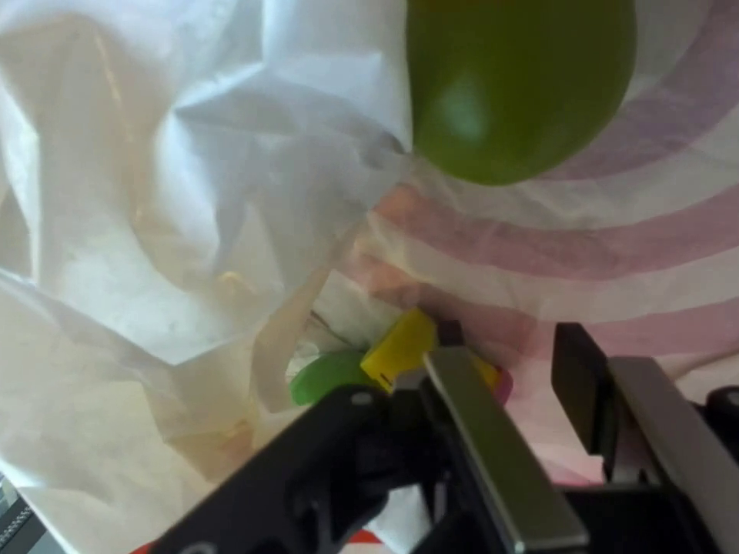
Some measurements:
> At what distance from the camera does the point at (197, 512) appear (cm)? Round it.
Roughly 8 cm from the viewpoint.
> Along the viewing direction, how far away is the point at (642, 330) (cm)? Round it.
Roughly 23 cm.
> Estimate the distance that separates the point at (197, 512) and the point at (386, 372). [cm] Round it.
Close to 17 cm.
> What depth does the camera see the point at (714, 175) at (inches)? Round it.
Roughly 7 in from the viewpoint.
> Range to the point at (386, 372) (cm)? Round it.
25 cm or so.
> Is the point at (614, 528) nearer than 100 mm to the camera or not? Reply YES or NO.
YES
